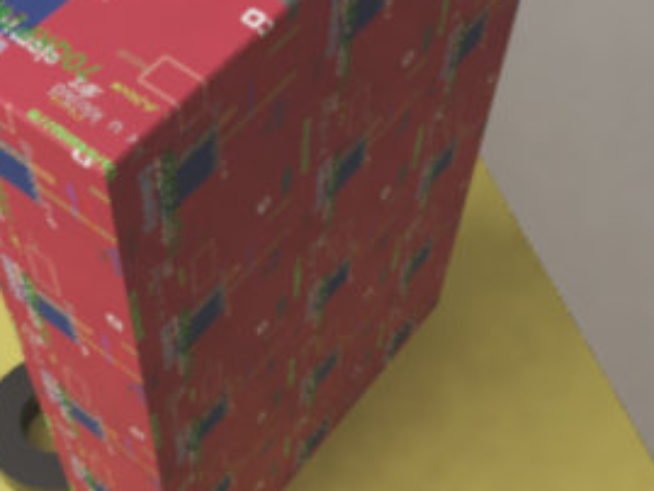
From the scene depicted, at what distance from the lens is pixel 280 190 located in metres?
0.293

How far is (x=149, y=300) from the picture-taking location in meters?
0.262

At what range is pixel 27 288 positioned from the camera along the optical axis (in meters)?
0.292

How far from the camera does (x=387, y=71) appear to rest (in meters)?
0.310
